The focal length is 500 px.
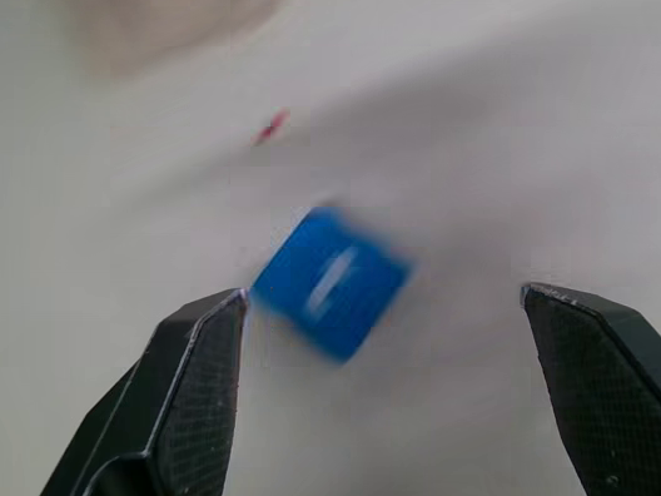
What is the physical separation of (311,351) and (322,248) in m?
0.027

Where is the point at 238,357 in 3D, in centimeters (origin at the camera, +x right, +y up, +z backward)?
(-1.7, -2.1, -9.3)

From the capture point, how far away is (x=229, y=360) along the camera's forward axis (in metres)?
0.087

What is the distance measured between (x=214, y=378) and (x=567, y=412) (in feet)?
0.193

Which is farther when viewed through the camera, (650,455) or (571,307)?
(571,307)

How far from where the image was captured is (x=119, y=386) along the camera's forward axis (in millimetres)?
65

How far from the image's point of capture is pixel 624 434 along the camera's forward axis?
0.213 feet

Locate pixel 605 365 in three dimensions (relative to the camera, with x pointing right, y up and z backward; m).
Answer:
(0.040, -0.017, -0.070)

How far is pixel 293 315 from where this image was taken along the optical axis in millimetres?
125

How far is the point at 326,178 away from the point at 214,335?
0.073m

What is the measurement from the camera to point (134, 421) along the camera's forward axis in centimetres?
6.0

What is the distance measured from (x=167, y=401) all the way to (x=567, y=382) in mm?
64

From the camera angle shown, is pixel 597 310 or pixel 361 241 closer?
pixel 597 310

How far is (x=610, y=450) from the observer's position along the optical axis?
0.222 feet

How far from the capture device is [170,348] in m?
0.070

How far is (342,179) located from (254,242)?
0.100 ft

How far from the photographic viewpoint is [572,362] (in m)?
0.079

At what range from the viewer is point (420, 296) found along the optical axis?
127 millimetres

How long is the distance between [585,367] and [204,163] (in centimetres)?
11.1

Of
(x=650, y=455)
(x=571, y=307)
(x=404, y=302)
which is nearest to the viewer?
(x=650, y=455)

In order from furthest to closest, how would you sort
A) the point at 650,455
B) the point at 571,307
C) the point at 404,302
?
the point at 404,302 > the point at 571,307 > the point at 650,455

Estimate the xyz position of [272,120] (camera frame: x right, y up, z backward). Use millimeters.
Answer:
(-17, 38, -148)

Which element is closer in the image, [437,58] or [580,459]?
[580,459]
